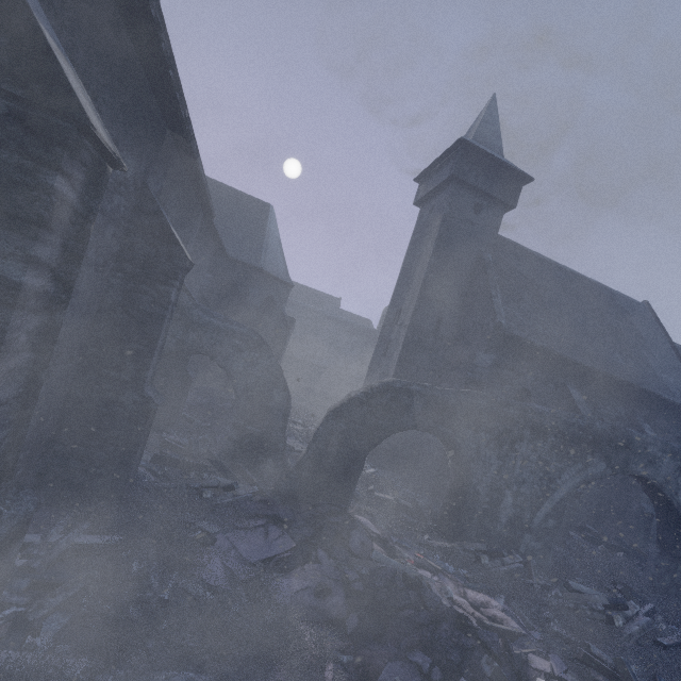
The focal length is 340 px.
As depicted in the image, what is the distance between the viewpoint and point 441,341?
15898mm

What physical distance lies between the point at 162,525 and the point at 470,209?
55.3ft

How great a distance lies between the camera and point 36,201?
2.22 meters

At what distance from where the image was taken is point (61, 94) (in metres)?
2.20

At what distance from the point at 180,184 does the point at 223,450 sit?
22.2 feet

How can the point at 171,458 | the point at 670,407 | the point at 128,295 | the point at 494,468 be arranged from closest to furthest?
the point at 128,295 → the point at 171,458 → the point at 494,468 → the point at 670,407

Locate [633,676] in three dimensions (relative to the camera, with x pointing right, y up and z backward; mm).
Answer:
(4997, -5723, -5805)

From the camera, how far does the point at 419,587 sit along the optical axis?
5902 mm

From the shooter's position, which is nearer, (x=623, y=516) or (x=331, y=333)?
(x=623, y=516)

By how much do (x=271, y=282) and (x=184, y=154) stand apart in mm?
13181

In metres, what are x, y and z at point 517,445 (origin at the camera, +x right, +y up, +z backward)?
(4.92, -2.91, -9.46)

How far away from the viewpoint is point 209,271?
18.9m

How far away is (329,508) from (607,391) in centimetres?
1441

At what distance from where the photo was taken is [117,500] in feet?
20.5

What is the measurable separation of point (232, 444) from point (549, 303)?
15656 millimetres

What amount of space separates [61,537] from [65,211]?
5.18m

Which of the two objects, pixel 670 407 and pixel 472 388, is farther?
pixel 670 407

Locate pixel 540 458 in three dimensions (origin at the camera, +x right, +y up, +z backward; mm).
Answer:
(5649, -3329, -9641)

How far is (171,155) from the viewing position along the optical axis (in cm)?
701

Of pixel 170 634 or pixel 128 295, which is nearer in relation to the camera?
pixel 170 634

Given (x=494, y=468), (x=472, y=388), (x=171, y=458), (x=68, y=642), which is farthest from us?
(x=472, y=388)

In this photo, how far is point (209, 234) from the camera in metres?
14.4

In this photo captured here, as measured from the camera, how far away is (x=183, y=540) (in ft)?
19.8
